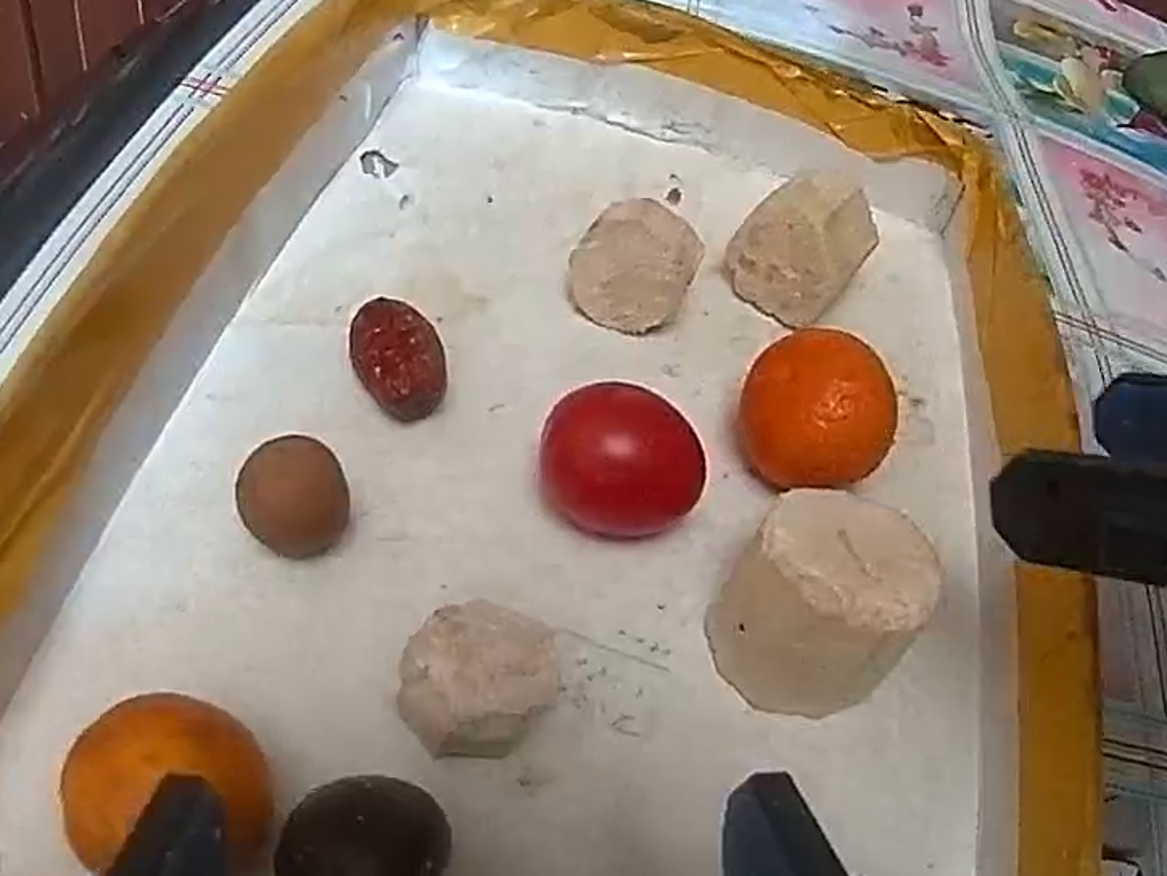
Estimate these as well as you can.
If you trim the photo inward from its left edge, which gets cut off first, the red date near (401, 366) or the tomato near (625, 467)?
the red date
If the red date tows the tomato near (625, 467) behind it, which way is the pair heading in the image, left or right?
left
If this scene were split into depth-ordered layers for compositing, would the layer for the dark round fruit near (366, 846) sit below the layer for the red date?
no
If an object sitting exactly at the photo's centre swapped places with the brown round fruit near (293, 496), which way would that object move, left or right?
left
